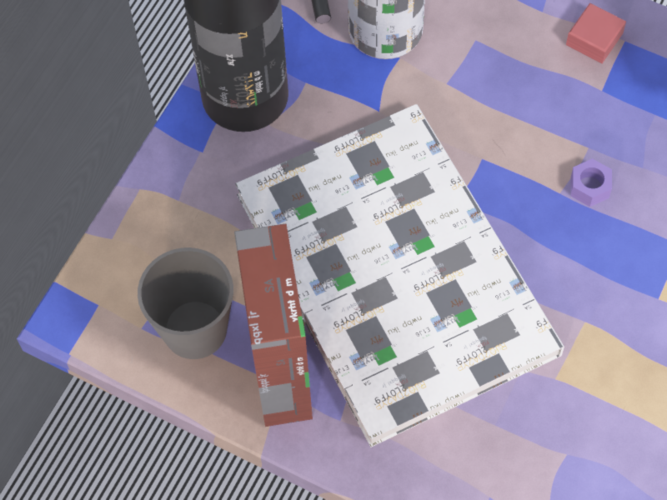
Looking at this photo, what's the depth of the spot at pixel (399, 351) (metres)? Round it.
1.2 metres

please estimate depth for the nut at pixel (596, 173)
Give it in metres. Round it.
1.3 metres

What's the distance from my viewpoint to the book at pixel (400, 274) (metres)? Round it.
1.3 metres

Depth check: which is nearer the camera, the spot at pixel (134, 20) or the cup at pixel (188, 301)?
the cup at pixel (188, 301)

